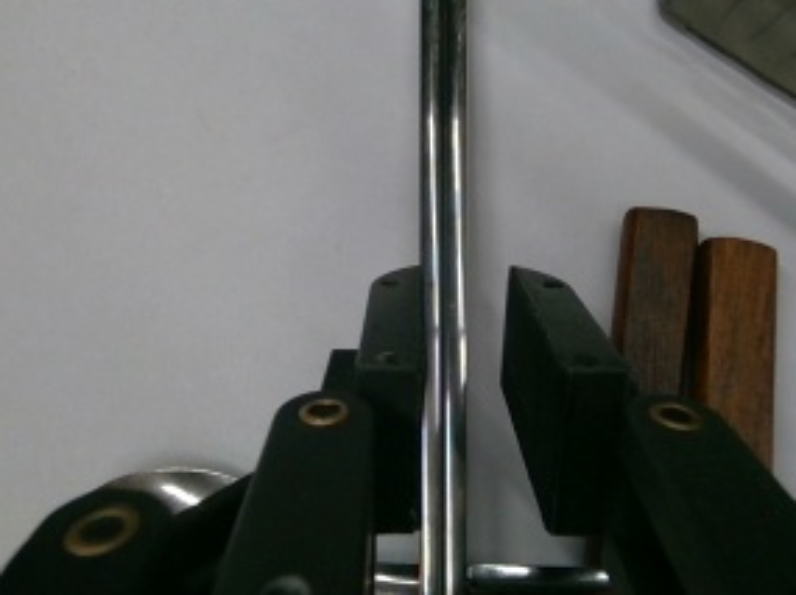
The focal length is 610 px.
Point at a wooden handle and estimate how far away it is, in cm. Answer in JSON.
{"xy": [735, 263], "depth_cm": 12.9}
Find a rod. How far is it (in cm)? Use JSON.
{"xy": [448, 300], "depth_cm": 12.2}
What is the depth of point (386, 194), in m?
0.150
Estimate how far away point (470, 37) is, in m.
0.168
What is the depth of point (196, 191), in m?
0.157
